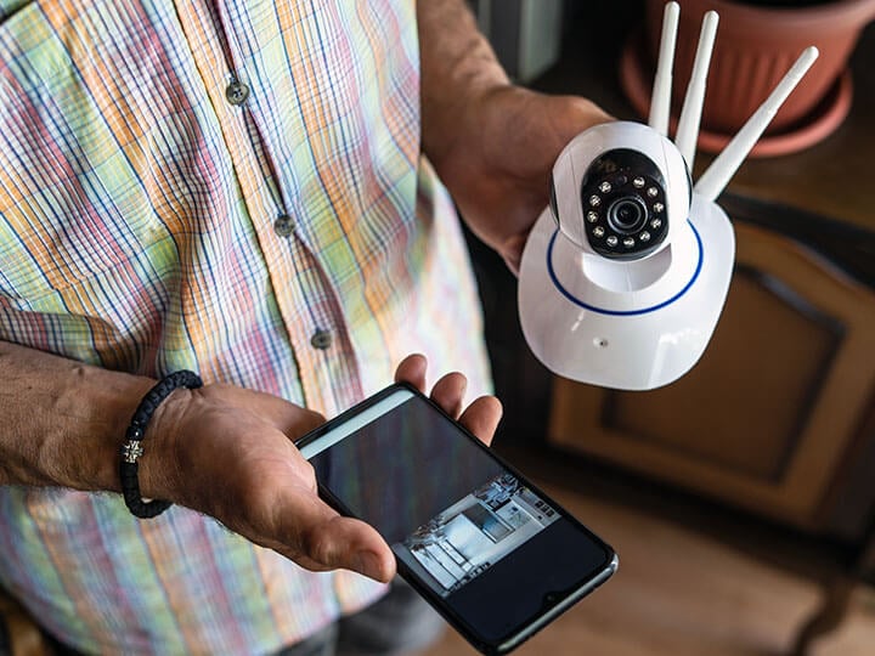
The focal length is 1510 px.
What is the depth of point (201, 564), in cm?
84.5
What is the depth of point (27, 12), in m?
0.622
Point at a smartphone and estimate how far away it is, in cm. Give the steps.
Location: (456, 519)
Edges: (334, 419), (568, 606)
Span in the image = sqrt((568 - 334)**2 + (606 - 419)**2) = 300 px
Physical span ~ 14.6 cm
Distance from the camera = focal length * physical span / span in the image = 1510 * 14.6 / 300 = 73.5 cm
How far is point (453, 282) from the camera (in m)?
0.897
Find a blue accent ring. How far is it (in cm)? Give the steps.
Location: (624, 311)
Edges: (555, 287), (698, 277)
Span in the image = sqrt((698 - 555)**2 + (287 - 277)**2) = 143 px
Physical span ~ 7.0 cm
Distance from the camera = focal length * physical span / span in the image = 1510 * 7.0 / 143 = 73.9 cm
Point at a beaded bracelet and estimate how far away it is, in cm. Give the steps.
Location: (136, 445)
Edges: (128, 509), (171, 373)
Span in the image = sqrt((171 - 128)**2 + (509 - 373)**2) = 143 px
Physical span ~ 6.7 cm
Distance from the camera = focal length * physical span / span in the image = 1510 * 6.7 / 143 = 70.7 cm
